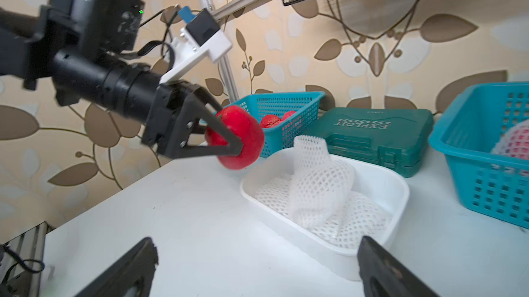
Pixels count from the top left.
remaining fingertip advance to the teal basket at [492, 187]? In mm, please.
about 132 mm
Lateral shift needed to align the end effector with the teal basket at [492, 187]? In mm, please.
right by 289 mm
Say whether the green case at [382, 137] is left of the gripper. (Y/N)
N
Relative to the gripper, is the red apple at [237, 119] on the left? (Y/N)
Y
At what distance from the camera does the red apple at [237, 119] appear? In mm, please.
about 254 mm
